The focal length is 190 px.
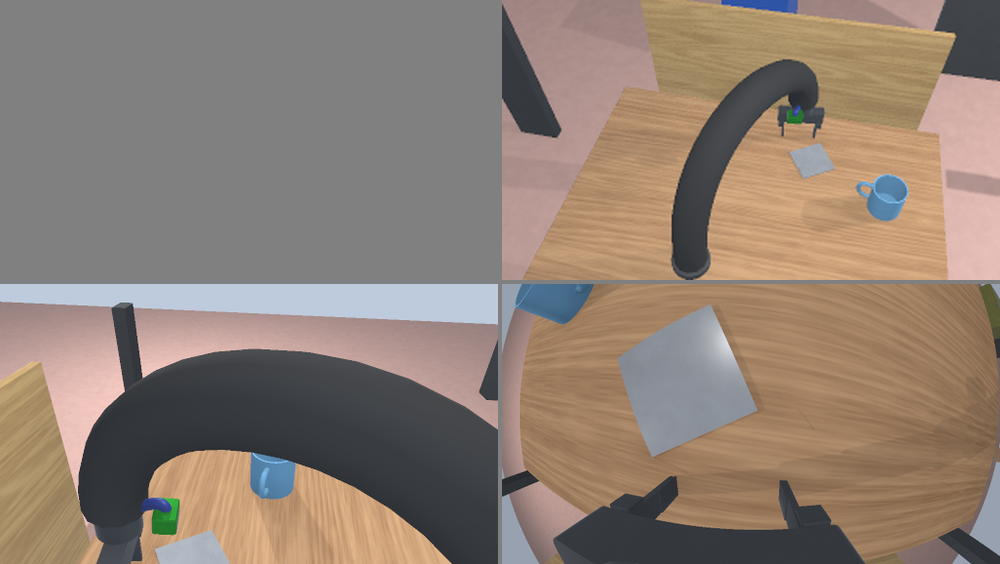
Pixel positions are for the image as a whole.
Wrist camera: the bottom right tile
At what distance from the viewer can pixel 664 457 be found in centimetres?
13.9

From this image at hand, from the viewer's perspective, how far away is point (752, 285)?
0.125 metres

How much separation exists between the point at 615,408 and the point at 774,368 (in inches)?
5.58

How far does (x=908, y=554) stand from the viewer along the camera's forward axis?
1.094 meters

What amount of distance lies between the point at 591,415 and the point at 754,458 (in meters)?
0.165

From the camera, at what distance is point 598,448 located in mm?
139

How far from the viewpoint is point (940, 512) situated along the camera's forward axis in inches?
5.81

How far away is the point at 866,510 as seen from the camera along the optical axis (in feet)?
0.471

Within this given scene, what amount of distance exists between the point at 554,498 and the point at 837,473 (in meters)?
2.481

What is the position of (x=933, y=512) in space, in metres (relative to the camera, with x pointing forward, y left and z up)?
(0.147, -0.255, -0.123)

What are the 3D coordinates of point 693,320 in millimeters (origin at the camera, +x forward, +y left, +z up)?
(126, 46, 81)

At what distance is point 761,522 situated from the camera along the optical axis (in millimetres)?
144

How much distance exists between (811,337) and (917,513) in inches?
9.45

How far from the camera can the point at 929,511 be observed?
146mm

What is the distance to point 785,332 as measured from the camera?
0.129 m

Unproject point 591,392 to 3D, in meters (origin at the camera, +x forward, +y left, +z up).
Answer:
(0.134, 0.158, 0.031)
